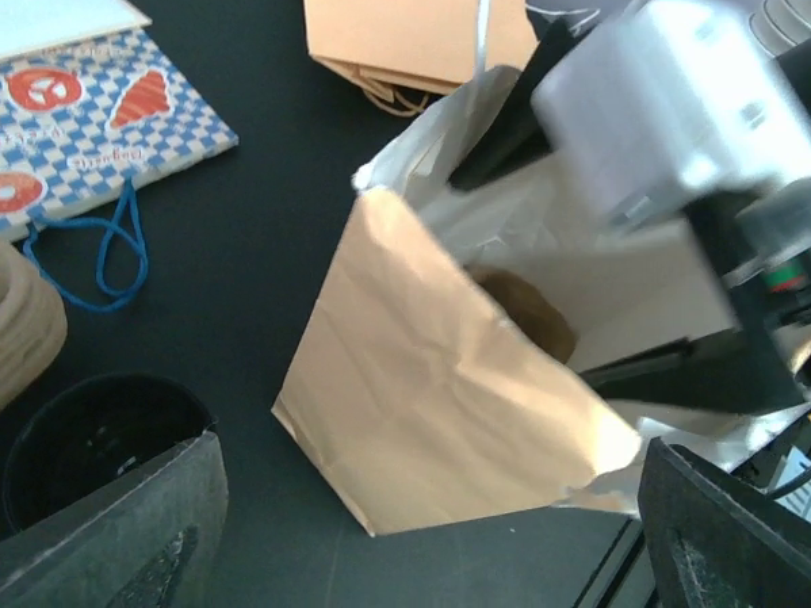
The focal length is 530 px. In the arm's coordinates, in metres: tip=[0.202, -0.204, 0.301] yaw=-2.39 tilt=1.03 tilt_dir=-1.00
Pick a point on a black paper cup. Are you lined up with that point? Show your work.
Black paper cup: at (114, 421)
Where the gripper would land if lowered vertically: (300, 570)
Offset right in the image ≈ -0.117 m
Offset up in the image ≈ 0.065 m
Image right, in the arm's axes = (cos(yaw), sin(yaw)) = (cos(-2.39), sin(-2.39)) = (-0.731, -0.683)
Image up, in the arm's axes = (-sin(yaw), cos(yaw)) = (0.683, -0.731)
Move = offset right × image right + offset up × image up = -0.117 × (-0.731, -0.683) + 0.065 × (0.683, -0.731) = (0.130, 0.032) m
Target = tip + move = (0.202, -0.204) + (0.130, 0.032) = (0.332, -0.172) m
Distance to move = √(0.130² + 0.032²) = 0.134 m
Lined up (within 0.02 m)? 0.134 ≥ 0.02, so no
